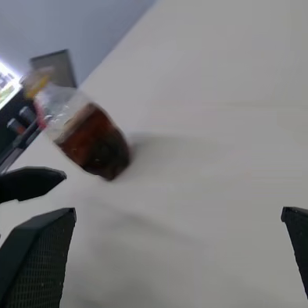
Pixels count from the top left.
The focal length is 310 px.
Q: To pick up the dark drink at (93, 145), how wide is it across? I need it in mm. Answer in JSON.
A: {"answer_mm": 64}
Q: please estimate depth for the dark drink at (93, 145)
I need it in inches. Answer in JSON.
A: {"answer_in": 14.2}
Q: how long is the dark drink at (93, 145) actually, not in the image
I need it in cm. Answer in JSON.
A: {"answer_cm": 15.1}
